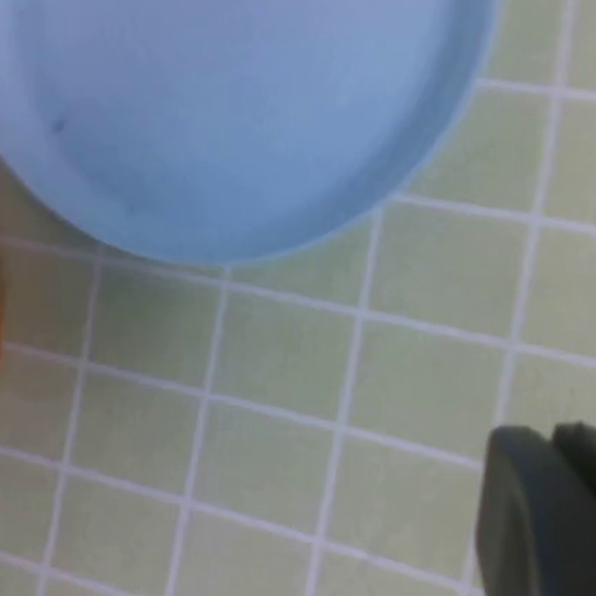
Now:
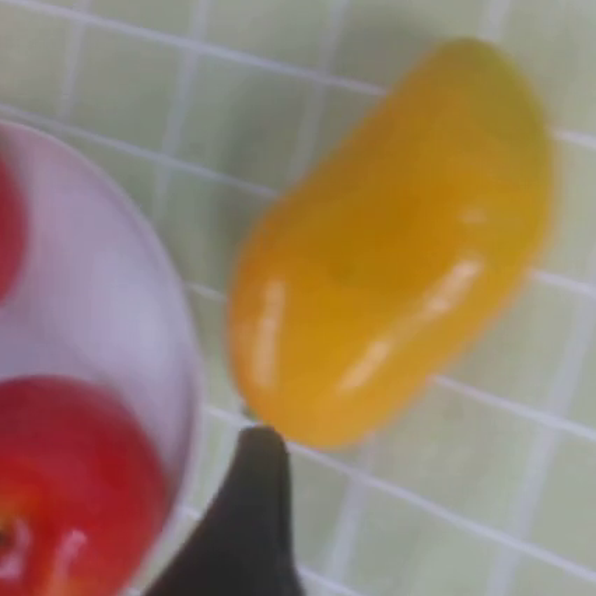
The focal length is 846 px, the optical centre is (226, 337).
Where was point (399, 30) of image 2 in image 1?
out of view
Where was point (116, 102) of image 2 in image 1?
out of view
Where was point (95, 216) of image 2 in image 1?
out of view
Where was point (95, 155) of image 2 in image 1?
out of view
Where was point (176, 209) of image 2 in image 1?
out of view
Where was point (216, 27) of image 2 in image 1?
out of view
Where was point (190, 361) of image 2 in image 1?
out of view
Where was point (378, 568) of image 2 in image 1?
out of view
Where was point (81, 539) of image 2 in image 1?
out of view
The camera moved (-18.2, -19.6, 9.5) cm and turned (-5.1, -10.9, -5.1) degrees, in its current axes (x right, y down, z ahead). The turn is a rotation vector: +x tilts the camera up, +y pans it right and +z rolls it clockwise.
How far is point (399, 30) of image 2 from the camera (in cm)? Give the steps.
Match in image 1: out of view, so can't triangulate
Depth ≈ 28.2 cm
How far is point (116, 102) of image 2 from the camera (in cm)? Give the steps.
Match in image 1: out of view, so can't triangulate
Depth ≈ 32.9 cm
